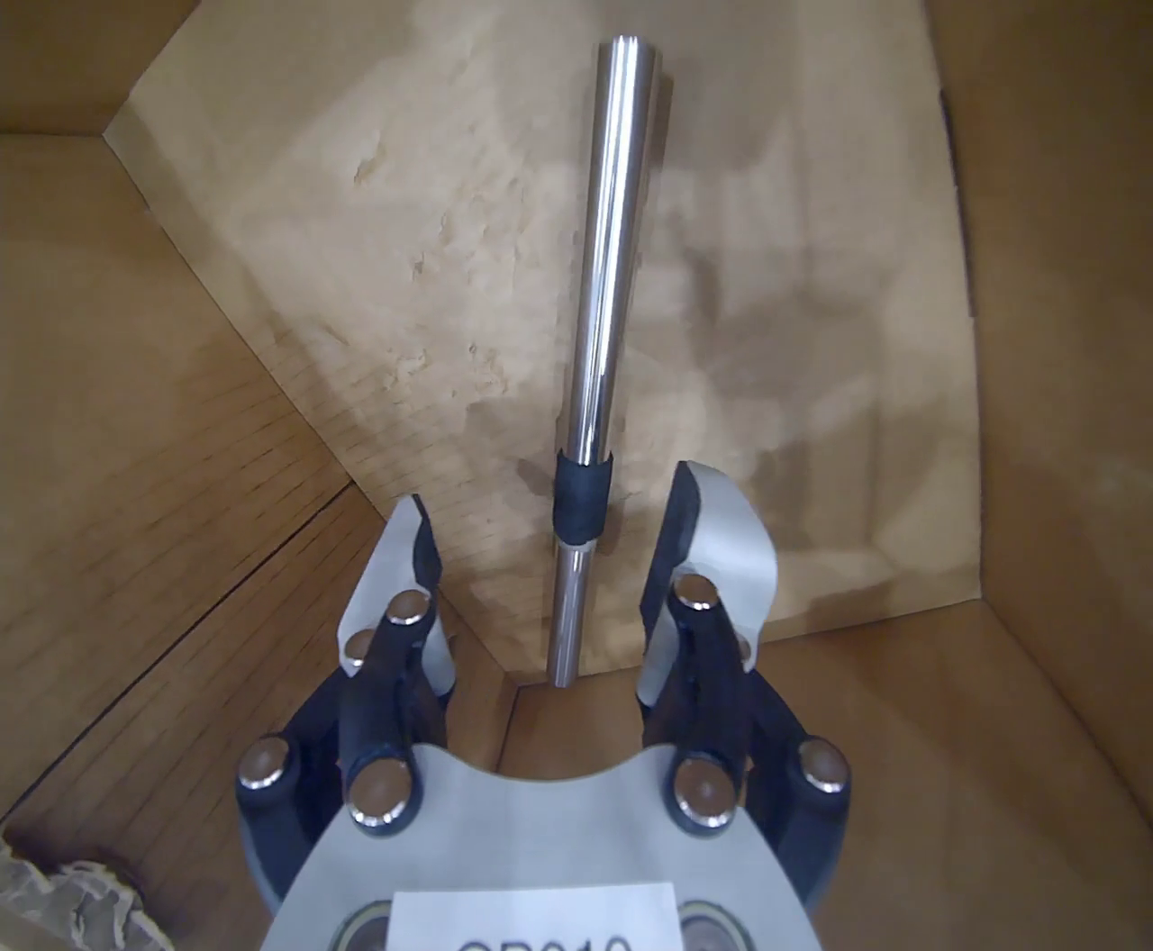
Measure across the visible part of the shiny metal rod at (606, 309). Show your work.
Physical size ~ 21.8 cm
Opposite edges: (565, 686), (636, 37)
Size in pixels = sqrt((636 - 565)**2 + (686 - 37)**2) = 653 px
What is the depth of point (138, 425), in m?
0.119
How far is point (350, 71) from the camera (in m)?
0.110
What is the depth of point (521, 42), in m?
0.102
